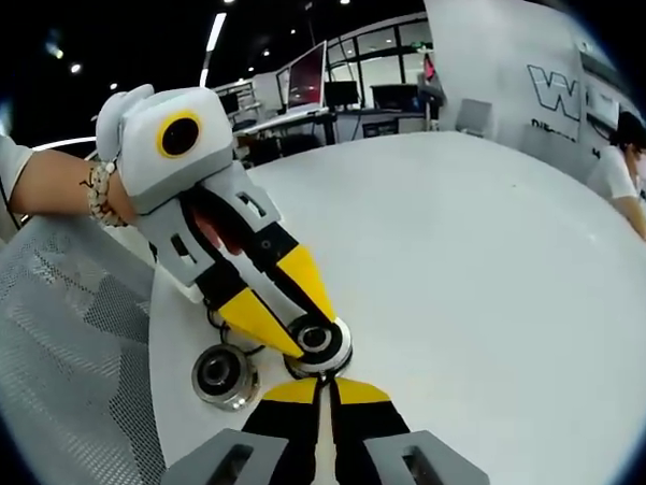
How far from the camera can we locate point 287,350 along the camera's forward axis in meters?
0.10

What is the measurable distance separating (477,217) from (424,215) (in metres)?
0.07

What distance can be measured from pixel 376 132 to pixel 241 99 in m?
3.99

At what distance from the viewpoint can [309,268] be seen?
12.7 centimetres

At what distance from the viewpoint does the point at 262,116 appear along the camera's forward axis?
14.611 ft

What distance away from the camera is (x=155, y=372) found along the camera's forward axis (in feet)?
0.40

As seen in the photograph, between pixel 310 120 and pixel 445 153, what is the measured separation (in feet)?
1.39

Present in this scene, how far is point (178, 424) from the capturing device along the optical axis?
0.09 metres

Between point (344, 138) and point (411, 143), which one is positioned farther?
point (344, 138)

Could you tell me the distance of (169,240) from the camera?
0.345ft

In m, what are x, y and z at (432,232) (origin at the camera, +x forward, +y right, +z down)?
(0.217, 0.113, -0.012)

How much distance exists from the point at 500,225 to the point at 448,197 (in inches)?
3.42

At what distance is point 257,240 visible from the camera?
0.408ft

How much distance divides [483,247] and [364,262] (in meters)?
0.12

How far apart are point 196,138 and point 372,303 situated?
156mm

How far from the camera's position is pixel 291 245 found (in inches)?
5.06

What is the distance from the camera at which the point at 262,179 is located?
44.5cm

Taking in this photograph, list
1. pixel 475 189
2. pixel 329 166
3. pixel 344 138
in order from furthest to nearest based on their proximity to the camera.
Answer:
pixel 344 138
pixel 329 166
pixel 475 189

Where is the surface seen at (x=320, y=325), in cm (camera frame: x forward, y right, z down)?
(12.4, -0.1, 4.7)

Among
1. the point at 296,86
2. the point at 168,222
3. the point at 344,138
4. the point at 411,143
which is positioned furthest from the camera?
the point at 344,138

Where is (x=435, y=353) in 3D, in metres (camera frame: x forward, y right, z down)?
(0.115, 0.070, 0.067)

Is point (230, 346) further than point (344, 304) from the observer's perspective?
No

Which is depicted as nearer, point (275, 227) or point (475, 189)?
point (275, 227)
